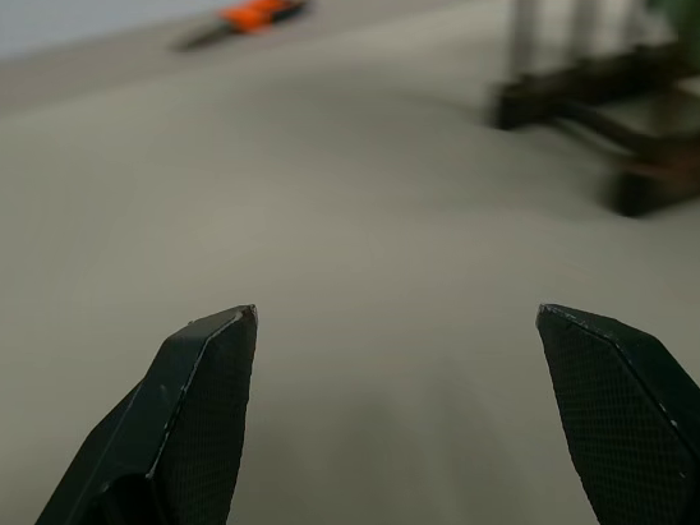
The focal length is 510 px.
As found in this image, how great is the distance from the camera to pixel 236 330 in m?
0.089

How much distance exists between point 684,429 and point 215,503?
6.3cm

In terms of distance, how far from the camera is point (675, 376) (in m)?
0.069

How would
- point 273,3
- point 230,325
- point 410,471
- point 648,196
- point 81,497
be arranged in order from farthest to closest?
point 273,3 → point 648,196 → point 410,471 → point 230,325 → point 81,497

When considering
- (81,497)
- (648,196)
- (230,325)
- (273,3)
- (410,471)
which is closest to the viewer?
(81,497)

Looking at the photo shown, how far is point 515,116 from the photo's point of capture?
0.270 m

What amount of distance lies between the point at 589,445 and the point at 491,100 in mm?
255

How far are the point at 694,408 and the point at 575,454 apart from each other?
2.7 centimetres

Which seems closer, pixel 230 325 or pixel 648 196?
pixel 230 325

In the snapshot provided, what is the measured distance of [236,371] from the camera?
3.44 inches

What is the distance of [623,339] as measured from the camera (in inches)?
3.02

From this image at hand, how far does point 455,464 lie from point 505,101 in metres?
0.209

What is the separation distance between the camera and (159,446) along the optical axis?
0.059 m

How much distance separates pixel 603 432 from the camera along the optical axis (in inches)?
3.03

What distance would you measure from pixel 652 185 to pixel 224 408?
0.623ft

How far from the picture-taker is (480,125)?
0.278 m

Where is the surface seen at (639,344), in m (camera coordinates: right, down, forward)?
(0.044, 0.012, 0.075)

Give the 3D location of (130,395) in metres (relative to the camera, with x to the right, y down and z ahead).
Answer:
(-0.029, 0.018, 0.067)

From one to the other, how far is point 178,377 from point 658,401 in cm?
6.4

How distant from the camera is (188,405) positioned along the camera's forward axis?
66 millimetres

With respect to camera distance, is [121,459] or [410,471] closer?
[121,459]

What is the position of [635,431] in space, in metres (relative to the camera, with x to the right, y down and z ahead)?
(0.039, 0.023, 0.068)
